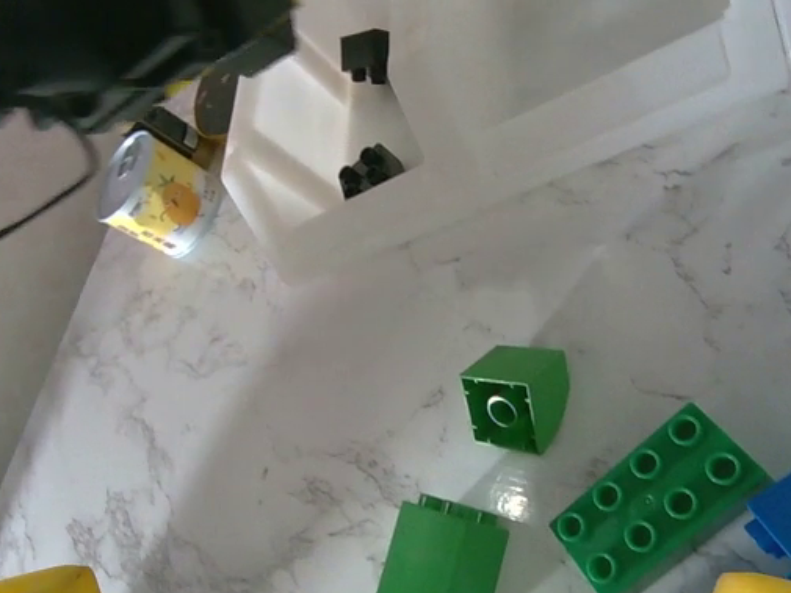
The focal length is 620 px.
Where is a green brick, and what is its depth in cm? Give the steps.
Pixel: (669, 496)
Endpoints: (582, 570), (733, 441)
Apparent size = √((733 − 582)² + (570 − 441)²) = 199 px
Actual size ≈ 6.1 cm
Depth = focal length × actual size / apparent size = 620 × 6.1 / 199 = 19.0 cm
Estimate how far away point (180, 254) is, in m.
0.49
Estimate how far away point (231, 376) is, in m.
0.40
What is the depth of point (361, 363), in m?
0.33
